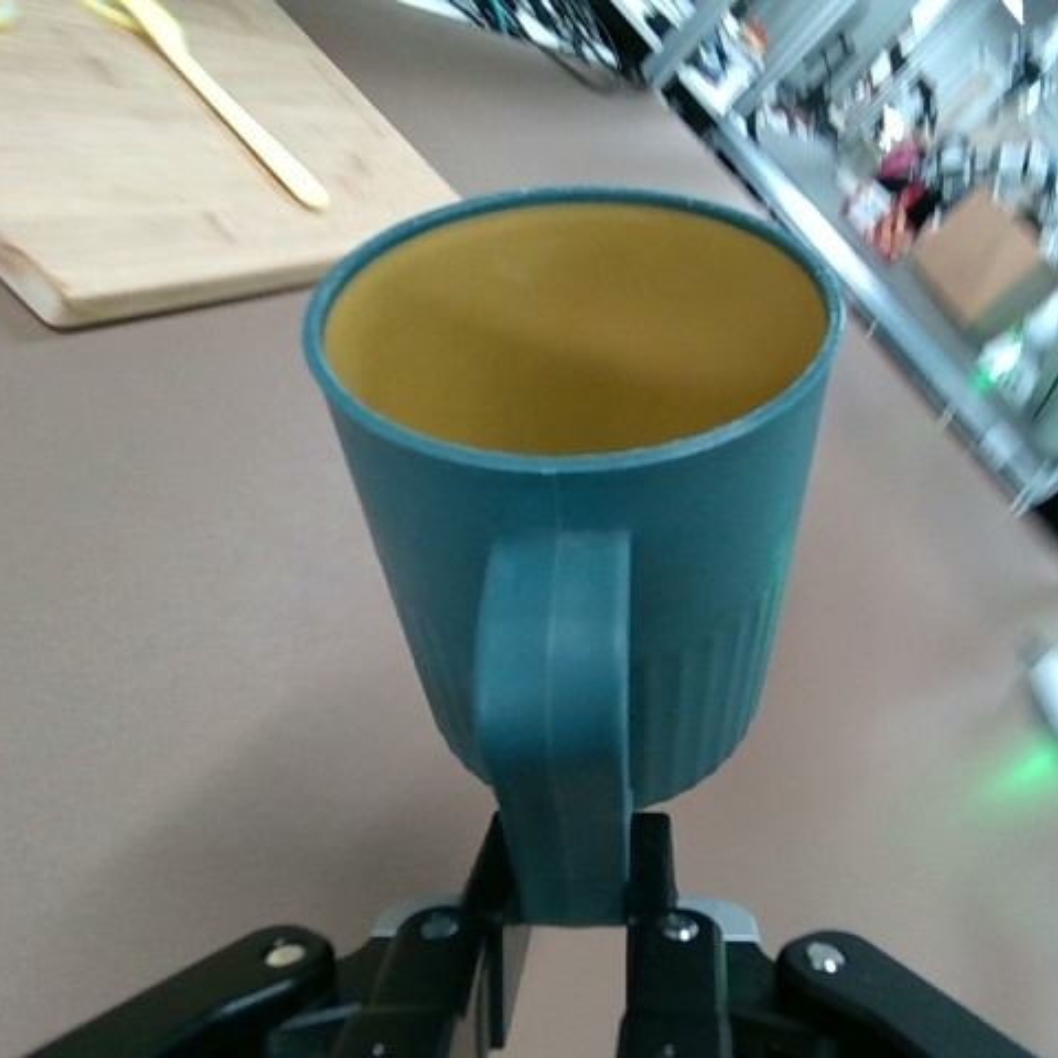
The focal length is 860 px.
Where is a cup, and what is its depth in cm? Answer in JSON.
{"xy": [569, 375], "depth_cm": 16.5}
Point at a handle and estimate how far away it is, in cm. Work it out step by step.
Location: (554, 607)
Edge pixels: (477, 728), (627, 728)
Span in the image = 627 − 477 = 150 px
Real span ≈ 1.6 cm
Distance = focal length × real span / span in the image = 860 × 1.6 / 150 = 9.2 cm
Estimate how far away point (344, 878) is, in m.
0.255
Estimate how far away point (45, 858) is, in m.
0.205
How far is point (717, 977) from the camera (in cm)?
10.6
